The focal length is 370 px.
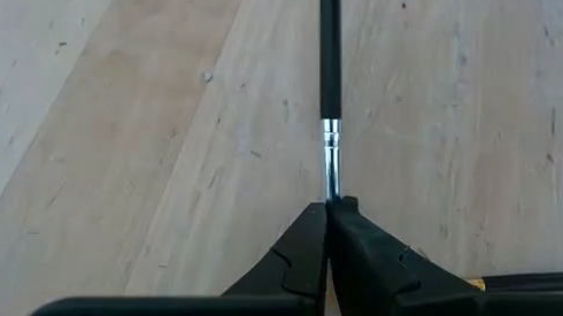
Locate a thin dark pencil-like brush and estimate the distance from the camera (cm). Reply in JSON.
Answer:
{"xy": [326, 66], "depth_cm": 12.7}

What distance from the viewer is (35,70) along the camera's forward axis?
12.6cm

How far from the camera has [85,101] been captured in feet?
0.404

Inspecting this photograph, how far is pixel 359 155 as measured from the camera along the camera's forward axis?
11.8cm

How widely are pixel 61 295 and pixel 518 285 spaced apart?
5.08 inches

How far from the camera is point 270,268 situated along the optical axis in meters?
0.067

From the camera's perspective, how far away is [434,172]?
116 mm

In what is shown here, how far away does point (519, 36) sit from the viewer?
0.130 m

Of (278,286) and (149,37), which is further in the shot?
(149,37)

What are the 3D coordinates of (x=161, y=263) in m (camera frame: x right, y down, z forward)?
(-0.034, 0.030, 0.108)

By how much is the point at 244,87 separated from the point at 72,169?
5.9cm

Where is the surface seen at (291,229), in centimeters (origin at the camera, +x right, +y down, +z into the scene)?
(0.2, 1.6, 8.6)

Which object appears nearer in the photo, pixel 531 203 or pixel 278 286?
pixel 278 286

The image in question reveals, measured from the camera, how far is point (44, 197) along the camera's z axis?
0.114 metres

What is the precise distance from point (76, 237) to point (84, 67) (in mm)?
57

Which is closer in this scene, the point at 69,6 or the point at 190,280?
the point at 190,280

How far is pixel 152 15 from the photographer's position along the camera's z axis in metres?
0.133
